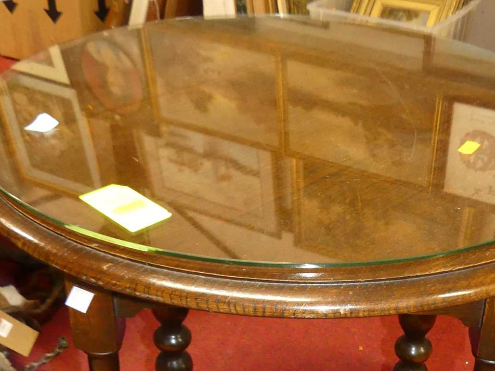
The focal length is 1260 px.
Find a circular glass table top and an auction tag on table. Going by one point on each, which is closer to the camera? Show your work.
Circular glass table top: pixel (284, 141), depth ~ 130.5 cm
Auction tag on table: pixel (126, 206), depth ~ 117.4 cm
Depths: 117.4 < 130.5
Answer: auction tag on table
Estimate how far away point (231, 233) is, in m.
1.15
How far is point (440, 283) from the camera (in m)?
1.13
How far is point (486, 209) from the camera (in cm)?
119.1
